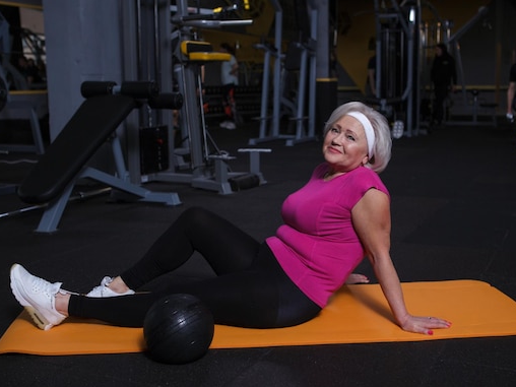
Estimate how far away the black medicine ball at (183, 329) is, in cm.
165.4
